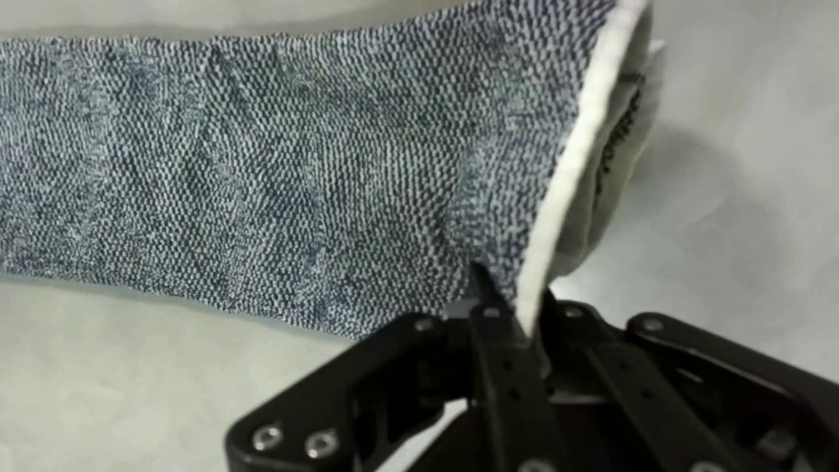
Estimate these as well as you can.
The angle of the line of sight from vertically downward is 16 degrees.
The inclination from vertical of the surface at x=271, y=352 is 90 degrees.
